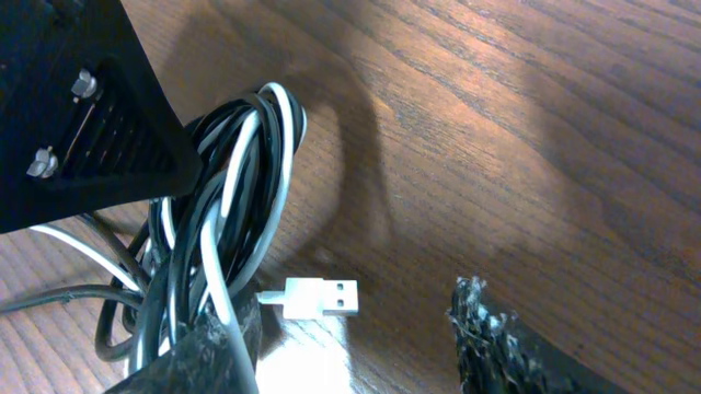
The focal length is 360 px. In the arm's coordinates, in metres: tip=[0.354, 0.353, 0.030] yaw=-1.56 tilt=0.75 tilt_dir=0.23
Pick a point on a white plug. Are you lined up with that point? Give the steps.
White plug: pixel (320, 296)
Going straight down, the gripper lands at: (366, 321)
Error right in the picture ≈ -0.015 m
Error up in the picture ≈ 0.008 m
Picture right, in the arm's axes = (cos(yaw), sin(yaw)) = (cos(-1.56), sin(-1.56)) = (0.011, -1.000)
Picture up, in the arm's axes = (-sin(yaw), cos(yaw)) = (1.000, 0.011)
Move = error right × picture right + error up × picture up = -0.015 × (0.011, -1.000) + 0.008 × (1.000, 0.011) = (0.008, 0.015) m
Goal = tip + move = (0.354, 0.353) + (0.008, 0.015) = (0.362, 0.368) m
Length of the move = √(0.008² + 0.015²) = 0.017 m
Lined up (within 0.02 m)? 0.017 < 0.02, so yes
